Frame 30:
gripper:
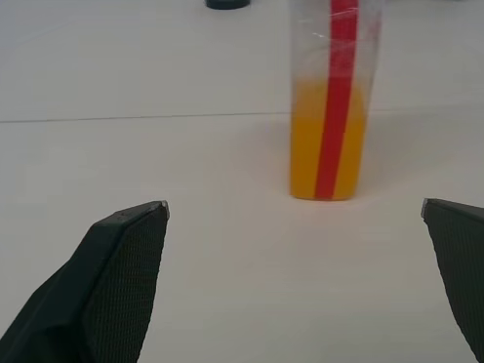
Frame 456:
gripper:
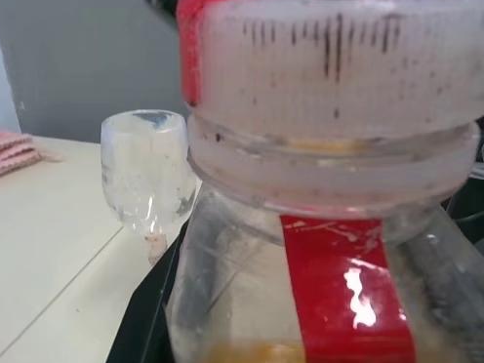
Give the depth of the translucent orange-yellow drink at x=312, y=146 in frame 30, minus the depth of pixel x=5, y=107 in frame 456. -600 mm
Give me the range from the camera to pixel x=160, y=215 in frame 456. 288 mm
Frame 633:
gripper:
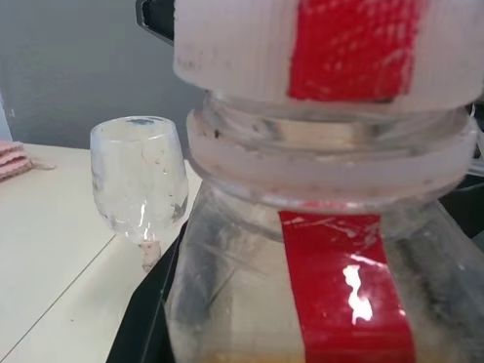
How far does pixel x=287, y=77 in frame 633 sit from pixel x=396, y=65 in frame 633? 17 mm
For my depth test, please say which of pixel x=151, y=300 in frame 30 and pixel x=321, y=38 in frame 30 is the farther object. Pixel x=321, y=38 in frame 30
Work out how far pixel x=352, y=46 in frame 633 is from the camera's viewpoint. 59 mm
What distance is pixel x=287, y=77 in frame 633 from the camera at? 63 mm
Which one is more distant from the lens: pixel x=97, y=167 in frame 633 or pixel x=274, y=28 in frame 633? Pixel x=97, y=167 in frame 633
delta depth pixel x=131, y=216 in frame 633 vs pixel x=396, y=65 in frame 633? 217 mm
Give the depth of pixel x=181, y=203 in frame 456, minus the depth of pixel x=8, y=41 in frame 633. -456 mm
